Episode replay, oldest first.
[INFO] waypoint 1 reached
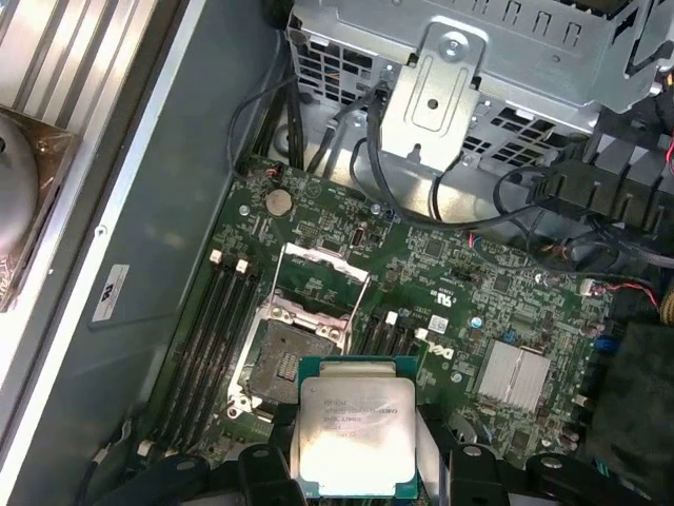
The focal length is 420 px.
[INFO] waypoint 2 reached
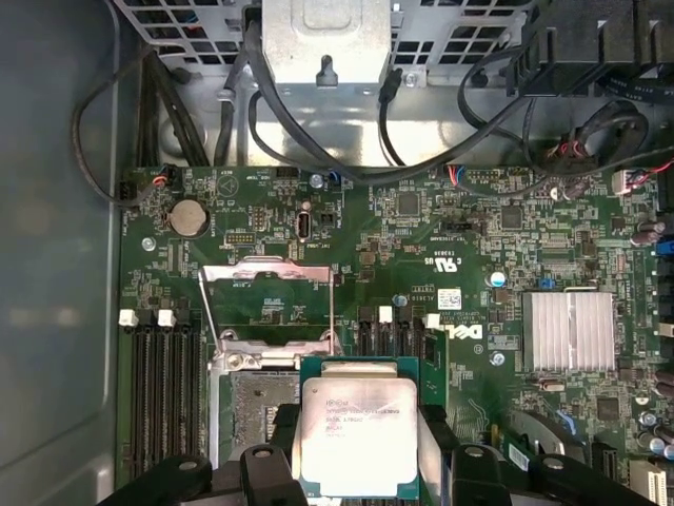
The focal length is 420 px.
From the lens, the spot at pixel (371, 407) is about 0.155 metres away.
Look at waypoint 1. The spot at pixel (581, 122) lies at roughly 0.244 metres from the camera.
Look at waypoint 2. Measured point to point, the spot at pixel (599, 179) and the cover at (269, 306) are 0.200 metres apart.
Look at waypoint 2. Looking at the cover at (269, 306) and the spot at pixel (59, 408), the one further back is the cover at (269, 306).
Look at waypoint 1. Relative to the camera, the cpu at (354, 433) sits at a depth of 0.154 metres.
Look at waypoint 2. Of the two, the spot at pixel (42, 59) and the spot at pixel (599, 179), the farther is the spot at pixel (599, 179).
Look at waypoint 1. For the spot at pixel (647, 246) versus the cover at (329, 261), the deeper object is the cover at (329, 261).
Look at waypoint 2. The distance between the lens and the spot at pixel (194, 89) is 0.257 metres.
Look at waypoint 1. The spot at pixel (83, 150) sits 0.349 metres from the camera.
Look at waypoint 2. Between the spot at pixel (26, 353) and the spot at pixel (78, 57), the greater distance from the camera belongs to the spot at pixel (78, 57).
